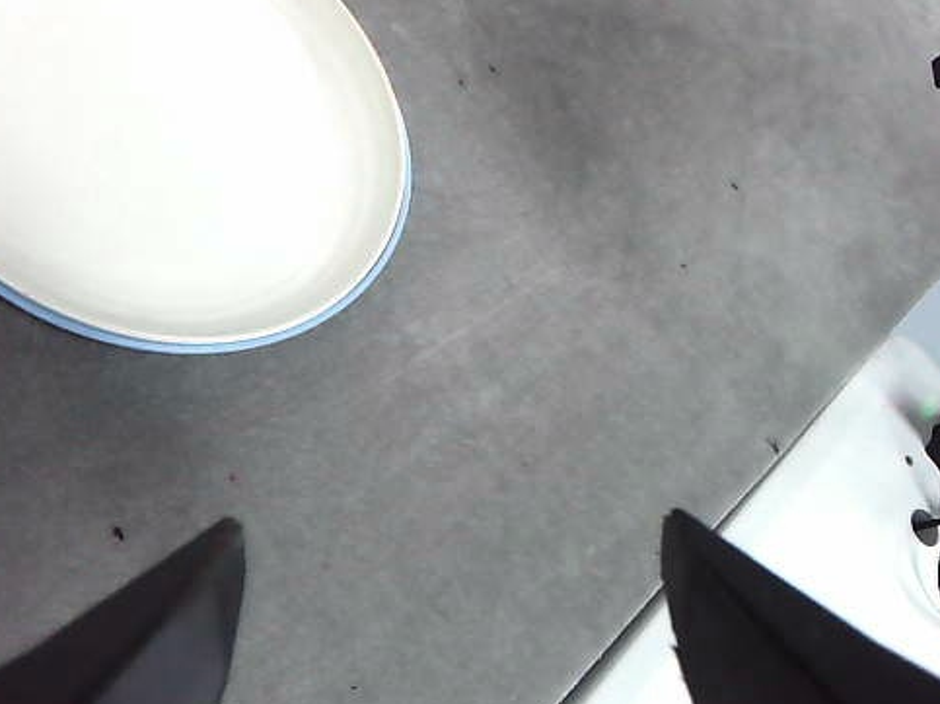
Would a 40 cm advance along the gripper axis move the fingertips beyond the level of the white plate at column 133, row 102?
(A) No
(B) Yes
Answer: (B)
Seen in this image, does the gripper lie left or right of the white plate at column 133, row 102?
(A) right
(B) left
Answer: (A)
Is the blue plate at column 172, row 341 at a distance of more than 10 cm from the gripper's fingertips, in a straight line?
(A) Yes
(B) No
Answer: (A)
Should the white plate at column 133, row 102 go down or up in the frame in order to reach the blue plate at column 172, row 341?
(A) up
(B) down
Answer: (B)
